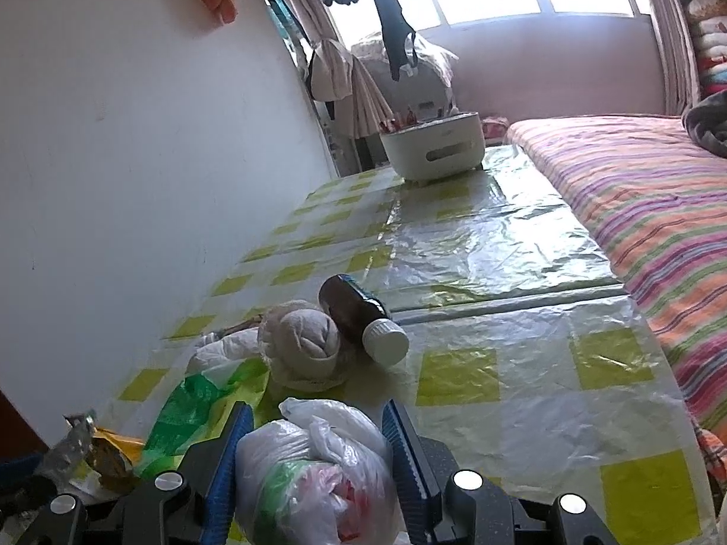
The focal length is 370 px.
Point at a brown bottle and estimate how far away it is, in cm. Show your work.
Pixel: (358, 313)
Endpoints: (348, 339), (379, 300)
Size in the image = sqrt((379 - 348)^2 + (339 - 300)^2) = 50 px
True size: about 3.9 cm
Depth = focal length * true size / size in the image = 370 * 3.9 / 50 = 28.9 cm
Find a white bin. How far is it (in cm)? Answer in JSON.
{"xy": [443, 147], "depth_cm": 61.4}
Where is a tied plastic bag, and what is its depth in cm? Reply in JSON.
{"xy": [318, 506], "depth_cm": 8.2}
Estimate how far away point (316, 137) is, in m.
1.429
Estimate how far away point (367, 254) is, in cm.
47.4
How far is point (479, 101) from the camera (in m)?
1.941
